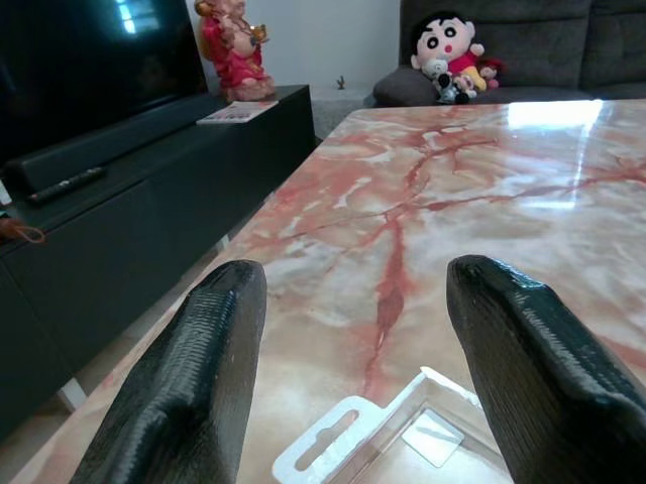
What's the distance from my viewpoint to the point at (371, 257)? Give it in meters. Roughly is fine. 0.31 m
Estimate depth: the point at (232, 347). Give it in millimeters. 67 mm
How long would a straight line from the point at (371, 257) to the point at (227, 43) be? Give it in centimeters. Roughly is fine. 146 cm
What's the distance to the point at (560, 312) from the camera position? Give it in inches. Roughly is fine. 3 in
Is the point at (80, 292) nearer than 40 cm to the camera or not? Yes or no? no
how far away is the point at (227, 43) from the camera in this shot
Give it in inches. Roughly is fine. 59 in
